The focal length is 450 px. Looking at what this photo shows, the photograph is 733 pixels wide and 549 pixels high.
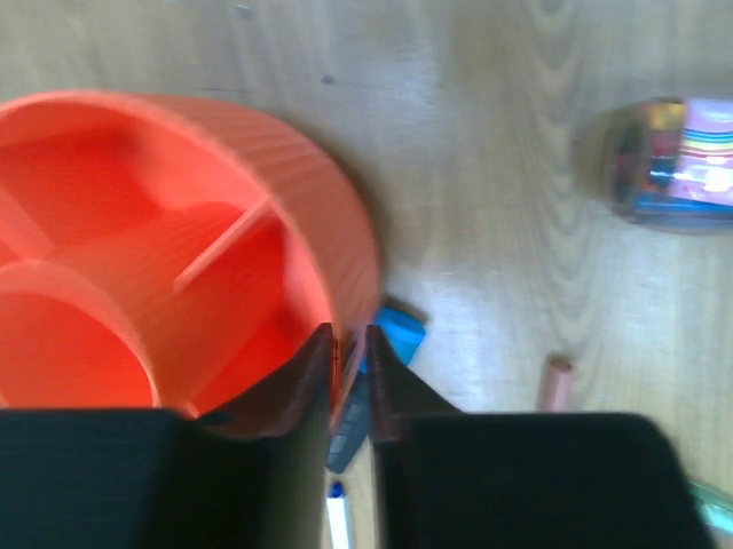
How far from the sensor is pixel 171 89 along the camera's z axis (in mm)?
216

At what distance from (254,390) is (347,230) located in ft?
0.29

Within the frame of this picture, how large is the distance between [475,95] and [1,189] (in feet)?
0.58

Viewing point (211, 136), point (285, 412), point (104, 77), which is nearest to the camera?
point (285, 412)

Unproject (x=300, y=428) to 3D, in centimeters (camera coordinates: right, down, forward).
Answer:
(-1.2, 2.6, 7.7)

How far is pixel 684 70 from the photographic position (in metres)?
0.17

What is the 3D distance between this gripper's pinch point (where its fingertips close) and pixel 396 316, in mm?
71

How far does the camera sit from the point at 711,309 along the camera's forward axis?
0.19 metres

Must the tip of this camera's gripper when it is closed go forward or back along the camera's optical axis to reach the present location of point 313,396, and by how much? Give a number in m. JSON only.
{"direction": "back", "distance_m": 0.058}

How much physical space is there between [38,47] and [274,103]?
0.427ft

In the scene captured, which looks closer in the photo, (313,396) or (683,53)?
(313,396)

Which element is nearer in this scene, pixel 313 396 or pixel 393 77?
pixel 313 396

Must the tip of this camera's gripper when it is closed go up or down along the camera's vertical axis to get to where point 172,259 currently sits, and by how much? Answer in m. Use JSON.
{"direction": "up", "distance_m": 0.025}

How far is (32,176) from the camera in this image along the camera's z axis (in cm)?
15.2

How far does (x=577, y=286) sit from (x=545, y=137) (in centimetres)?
6.8

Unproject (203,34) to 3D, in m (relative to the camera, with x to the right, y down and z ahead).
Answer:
(-0.077, -0.113, 0.205)

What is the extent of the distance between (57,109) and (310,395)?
4.91 inches

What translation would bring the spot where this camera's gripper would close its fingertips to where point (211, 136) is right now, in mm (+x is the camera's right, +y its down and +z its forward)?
(-41, -61, -17)

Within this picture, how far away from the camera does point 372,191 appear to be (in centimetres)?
21.0

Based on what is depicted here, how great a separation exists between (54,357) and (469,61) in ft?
0.61

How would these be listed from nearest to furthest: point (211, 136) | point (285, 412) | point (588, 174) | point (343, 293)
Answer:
point (285, 412), point (211, 136), point (343, 293), point (588, 174)

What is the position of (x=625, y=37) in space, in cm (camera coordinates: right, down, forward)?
(9.8, -9.3, 16.9)

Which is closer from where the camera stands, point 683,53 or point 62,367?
point 62,367

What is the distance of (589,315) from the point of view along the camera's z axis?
205mm

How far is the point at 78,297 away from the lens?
12.0 centimetres

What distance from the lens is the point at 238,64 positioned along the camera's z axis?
0.674 feet

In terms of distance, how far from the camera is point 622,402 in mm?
214
